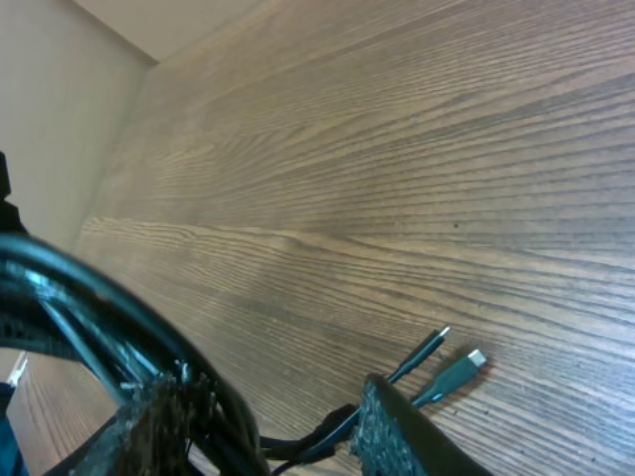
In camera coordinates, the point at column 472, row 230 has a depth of 289 mm.
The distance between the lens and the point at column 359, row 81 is 425 mm.
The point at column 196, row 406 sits 101 mm from the camera.
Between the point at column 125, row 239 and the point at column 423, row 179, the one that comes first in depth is the point at column 423, row 179.
